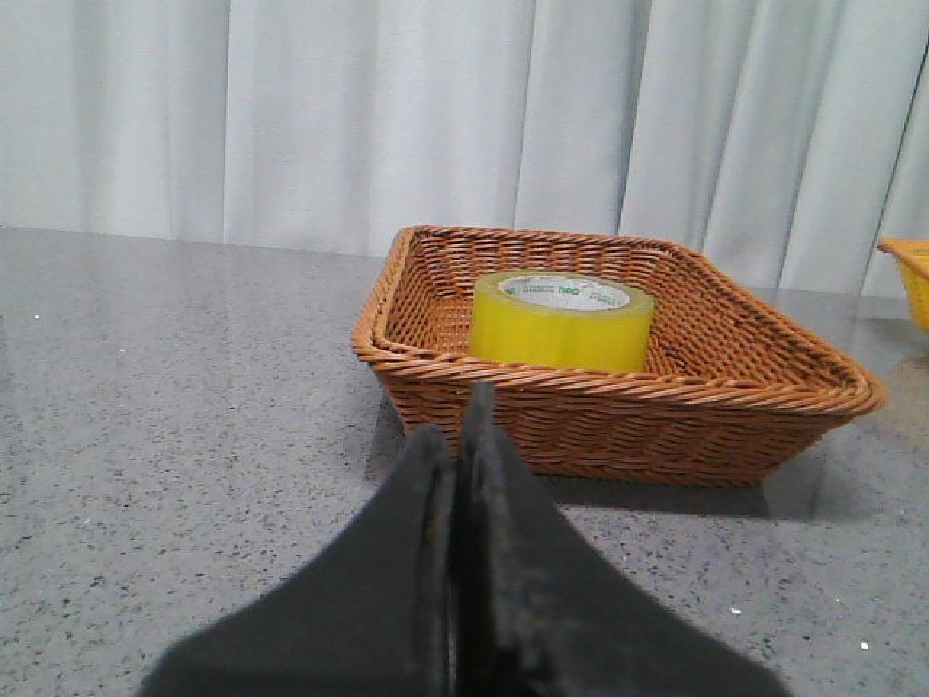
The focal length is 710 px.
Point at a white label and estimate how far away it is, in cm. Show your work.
Position in the image: (549, 291)
Edges: (498, 287), (630, 298)
Size in pixels = √((630 − 498)² + (298 − 287)²) = 132 px
Real size ≈ 8.3 cm
Depth = focal length × real size / size in pixels = 710 × 8.3 / 132 = 44.6 cm
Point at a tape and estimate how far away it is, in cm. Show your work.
Position in the image: (543, 318)
Edges: (474, 312), (649, 327)
Size in pixels = √((649 − 474)² + (327 − 312)²) = 176 px
Real size ≈ 10.3 cm
Depth = focal length × real size / size in pixels = 710 × 10.3 / 176 = 41.6 cm
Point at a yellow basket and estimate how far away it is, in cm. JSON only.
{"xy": [907, 250], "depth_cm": 63.2}
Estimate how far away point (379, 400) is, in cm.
42.3
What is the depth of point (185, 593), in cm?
25.2
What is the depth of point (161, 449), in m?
0.346
